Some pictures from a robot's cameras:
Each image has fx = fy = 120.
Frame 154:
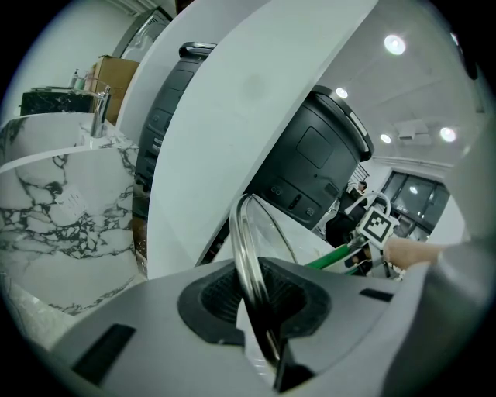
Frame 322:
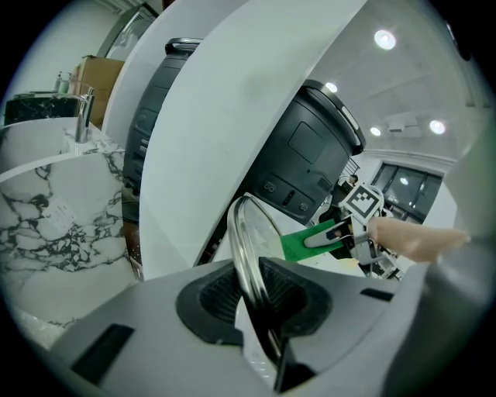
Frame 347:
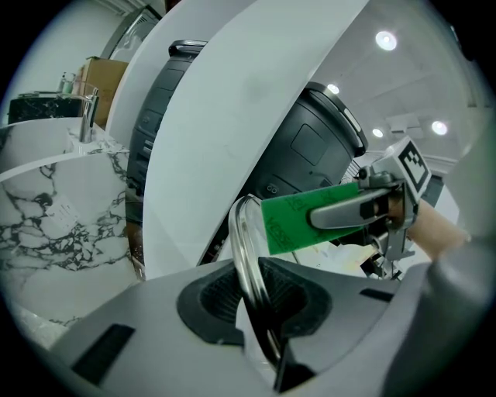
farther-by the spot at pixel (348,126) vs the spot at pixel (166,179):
157 mm
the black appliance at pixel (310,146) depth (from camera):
439 mm
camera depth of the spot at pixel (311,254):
354 mm
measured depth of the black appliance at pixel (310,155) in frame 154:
448 mm
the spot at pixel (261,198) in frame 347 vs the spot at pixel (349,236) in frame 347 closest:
the spot at pixel (349,236) in frame 347
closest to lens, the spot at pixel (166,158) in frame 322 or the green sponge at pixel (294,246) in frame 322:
the spot at pixel (166,158) in frame 322
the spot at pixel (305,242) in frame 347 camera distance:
127 mm
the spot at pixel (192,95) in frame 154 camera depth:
178 mm
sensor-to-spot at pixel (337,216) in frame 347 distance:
110 mm
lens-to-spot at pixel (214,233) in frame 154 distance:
268 mm
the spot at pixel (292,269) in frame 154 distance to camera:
76 mm
